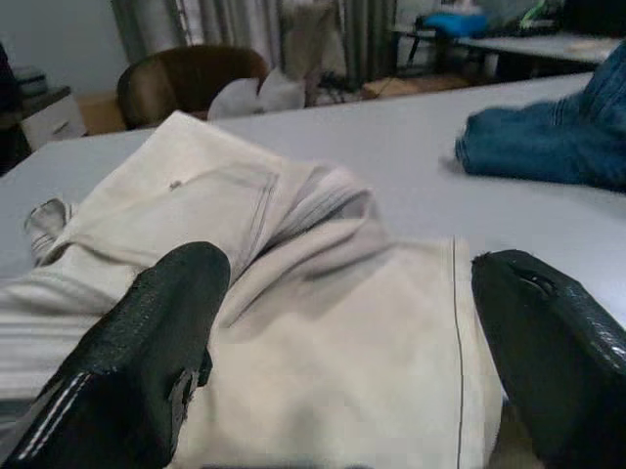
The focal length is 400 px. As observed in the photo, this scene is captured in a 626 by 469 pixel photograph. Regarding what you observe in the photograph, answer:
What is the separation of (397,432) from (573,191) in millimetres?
331

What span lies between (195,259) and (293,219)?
19.3cm

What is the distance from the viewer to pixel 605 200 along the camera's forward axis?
0.377m

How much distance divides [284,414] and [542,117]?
1.619 ft

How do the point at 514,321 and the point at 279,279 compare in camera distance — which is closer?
the point at 514,321

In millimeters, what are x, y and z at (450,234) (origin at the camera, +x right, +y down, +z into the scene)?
(117, 0, 344)

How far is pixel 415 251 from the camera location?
31.7 centimetres

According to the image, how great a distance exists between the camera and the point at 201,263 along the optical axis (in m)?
0.088

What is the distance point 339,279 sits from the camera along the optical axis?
287 millimetres

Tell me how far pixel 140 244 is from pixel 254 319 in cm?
7.8

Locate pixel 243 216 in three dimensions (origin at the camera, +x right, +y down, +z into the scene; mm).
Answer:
(-47, -11, 260)

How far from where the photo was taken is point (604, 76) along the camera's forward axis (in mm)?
411

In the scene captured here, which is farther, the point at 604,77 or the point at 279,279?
the point at 604,77

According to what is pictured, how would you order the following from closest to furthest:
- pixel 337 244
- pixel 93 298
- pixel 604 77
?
pixel 93 298, pixel 337 244, pixel 604 77

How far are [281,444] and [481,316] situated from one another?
0.132 metres

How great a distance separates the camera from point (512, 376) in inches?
3.32

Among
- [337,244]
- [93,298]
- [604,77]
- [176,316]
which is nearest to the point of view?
[176,316]

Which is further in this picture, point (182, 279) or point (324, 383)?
point (324, 383)

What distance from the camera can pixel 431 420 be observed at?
0.196m

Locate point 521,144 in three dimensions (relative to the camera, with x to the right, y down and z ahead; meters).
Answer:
(0.229, -0.100, 0.439)

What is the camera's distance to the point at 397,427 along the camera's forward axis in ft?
0.636

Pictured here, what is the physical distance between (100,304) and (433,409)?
172 mm

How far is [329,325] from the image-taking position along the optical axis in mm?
251
